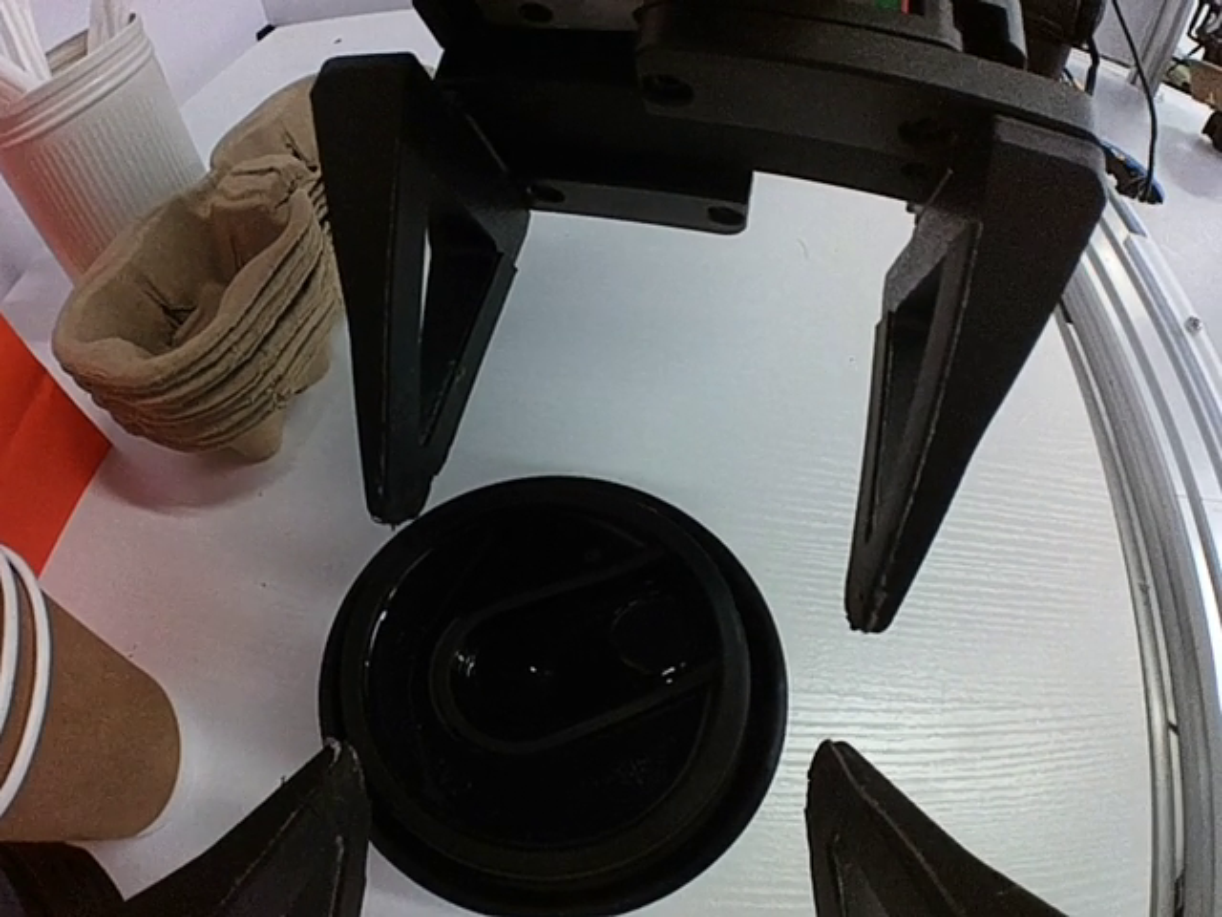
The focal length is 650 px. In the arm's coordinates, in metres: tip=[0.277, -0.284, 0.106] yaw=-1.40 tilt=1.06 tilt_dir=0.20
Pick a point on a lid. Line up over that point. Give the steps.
Lid: at (554, 669)
Going straight down, the gripper lands at: (591, 786)
Gap right in the picture ≈ -0.006 m
Gap up in the picture ≈ 0.019 m
Picture right, in the arm's axes = (cos(yaw), sin(yaw)) = (cos(-1.40), sin(-1.40)) = (0.170, -0.985)
Picture up, in the arm's axes = (-sin(yaw), cos(yaw)) = (0.985, 0.170)
Move = gap right × picture right + gap up × picture up = -0.006 × (0.170, -0.985) + 0.019 × (0.985, 0.170) = (0.018, 0.009) m
Goal = tip + move = (0.277, -0.284) + (0.018, 0.009) = (0.295, -0.275) m
Distance to move = √(0.018² + 0.009²) = 0.02012 m
Lined up before the move (within 0.02 m)? 0.02012 ≥ 0.02, so no
